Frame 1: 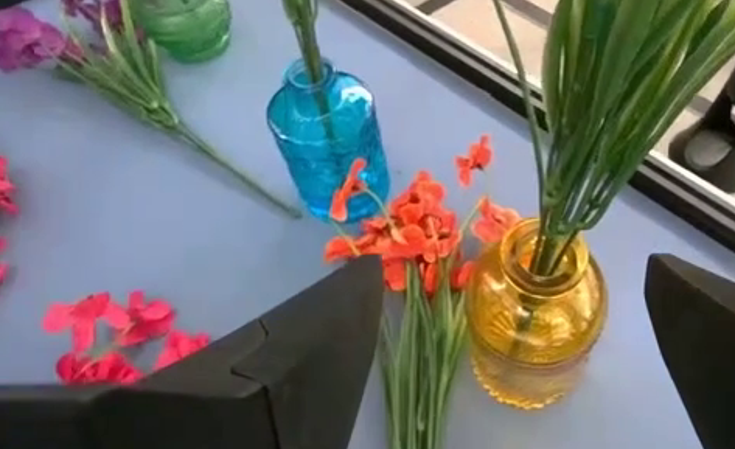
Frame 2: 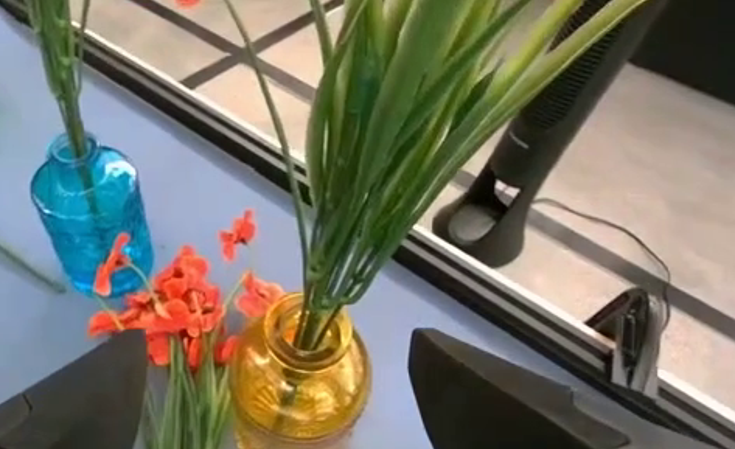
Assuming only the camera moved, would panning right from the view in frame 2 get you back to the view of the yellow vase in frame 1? No
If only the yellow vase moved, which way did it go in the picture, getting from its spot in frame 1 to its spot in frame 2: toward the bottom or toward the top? Toward the bottom
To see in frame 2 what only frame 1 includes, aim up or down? Down
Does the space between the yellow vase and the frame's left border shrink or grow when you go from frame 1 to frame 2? Shrink
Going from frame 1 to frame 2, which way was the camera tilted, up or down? Up
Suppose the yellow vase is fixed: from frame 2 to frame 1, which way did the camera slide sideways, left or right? Left
